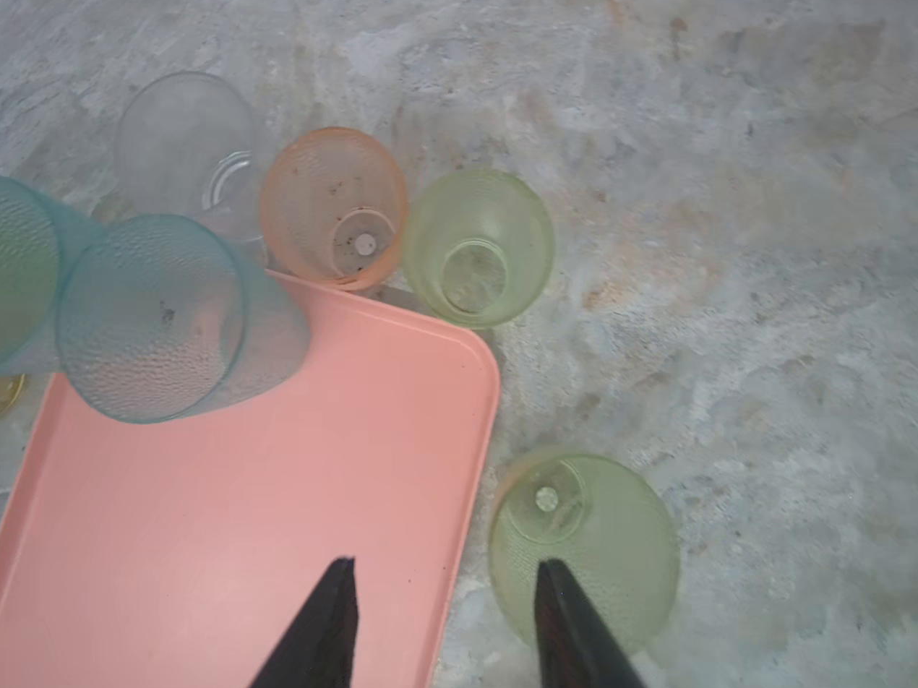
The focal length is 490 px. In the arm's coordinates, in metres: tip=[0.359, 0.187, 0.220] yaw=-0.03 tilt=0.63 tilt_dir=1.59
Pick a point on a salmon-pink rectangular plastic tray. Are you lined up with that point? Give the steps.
Salmon-pink rectangular plastic tray: pixel (173, 533)
Going straight down, the gripper lands at: (455, 456)
Error right in the picture ≈ -0.172 m
Error up in the picture ≈ -0.043 m
Picture right, in the arm's axes = (cos(yaw), sin(yaw)) = (cos(-0.03), sin(-0.03)) = (1.000, -0.030)
Picture up, in the arm's axes = (-sin(yaw), cos(yaw)) = (0.030, 1.000)
Move = error right * picture right + error up * picture up = -0.172 * (1.000, -0.030) + (-0.043) * (0.030, 1.000) = (-0.173, -0.038) m
Target = tip + move = (0.359, 0.187) + (-0.173, -0.038) = (0.186, 0.149) m
Length of the move = sqrt((-0.173)^2 + (-0.038)^2) = 0.177 m
Lined up (within 0.02 m)? 0.177 >= 0.02, so no
